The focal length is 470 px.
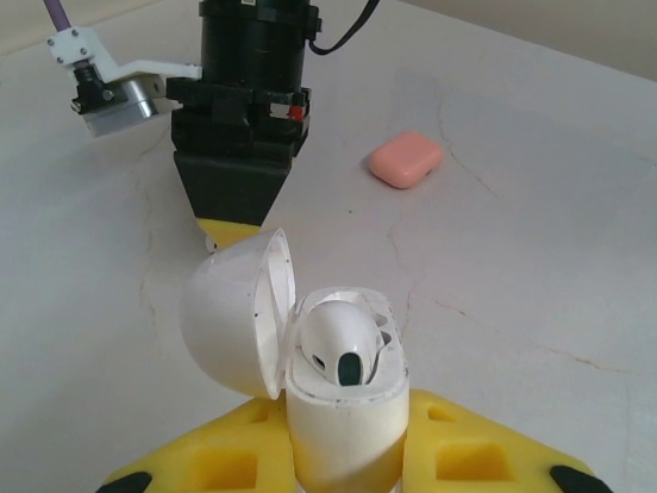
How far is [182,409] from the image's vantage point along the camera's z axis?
0.24 meters

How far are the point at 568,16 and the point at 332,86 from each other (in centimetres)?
34.9

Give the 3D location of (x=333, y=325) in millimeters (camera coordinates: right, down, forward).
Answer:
(1, 12, 74)

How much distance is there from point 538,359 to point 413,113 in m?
0.27

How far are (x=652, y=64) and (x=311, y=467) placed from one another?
69.0cm

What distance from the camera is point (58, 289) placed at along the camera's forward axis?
0.29 metres

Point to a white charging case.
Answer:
(345, 436)

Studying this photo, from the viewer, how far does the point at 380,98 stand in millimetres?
463

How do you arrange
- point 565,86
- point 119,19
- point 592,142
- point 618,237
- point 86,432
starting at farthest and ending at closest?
point 119,19 → point 565,86 → point 592,142 → point 618,237 → point 86,432

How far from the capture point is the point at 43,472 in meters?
0.22

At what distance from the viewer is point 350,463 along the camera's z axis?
0.07 m

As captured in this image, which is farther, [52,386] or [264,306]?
[52,386]

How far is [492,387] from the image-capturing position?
10.14 inches

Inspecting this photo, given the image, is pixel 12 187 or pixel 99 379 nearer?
pixel 99 379

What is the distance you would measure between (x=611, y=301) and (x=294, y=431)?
0.986 feet

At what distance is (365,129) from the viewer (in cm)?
42.4

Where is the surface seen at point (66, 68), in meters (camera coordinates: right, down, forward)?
(-0.136, -0.092, 0.245)

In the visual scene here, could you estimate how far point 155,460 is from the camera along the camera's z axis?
6.6 centimetres
